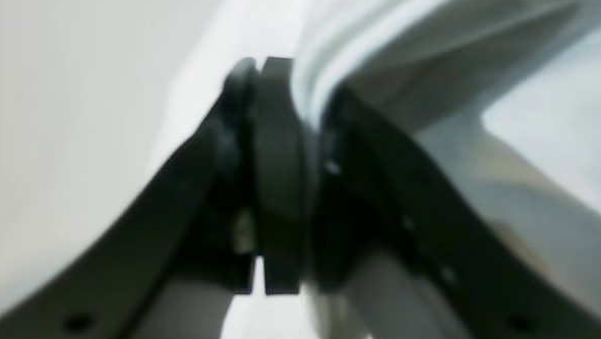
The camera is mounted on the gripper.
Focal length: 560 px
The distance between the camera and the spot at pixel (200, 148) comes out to 9 centimetres.
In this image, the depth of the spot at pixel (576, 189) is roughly 11 centimetres.
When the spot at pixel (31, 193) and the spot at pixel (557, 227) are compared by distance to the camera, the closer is the spot at pixel (557, 227).
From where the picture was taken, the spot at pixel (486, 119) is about 12 centimetres away.
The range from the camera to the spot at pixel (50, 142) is 25 centimetres.
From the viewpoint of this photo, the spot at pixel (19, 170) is 28 centimetres away.
